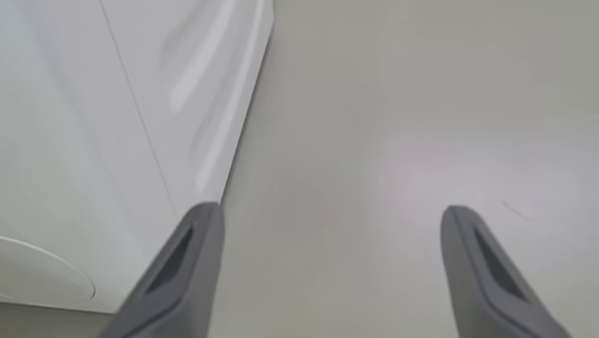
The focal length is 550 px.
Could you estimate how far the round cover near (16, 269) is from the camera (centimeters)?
about 39.1 centimeters
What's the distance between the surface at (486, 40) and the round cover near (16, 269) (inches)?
about 21.5 inches
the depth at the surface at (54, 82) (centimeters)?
about 24.2 centimeters
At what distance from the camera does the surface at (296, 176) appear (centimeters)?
about 53.1 centimeters
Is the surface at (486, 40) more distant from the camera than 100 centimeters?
no
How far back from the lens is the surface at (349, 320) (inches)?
about 17.1 inches
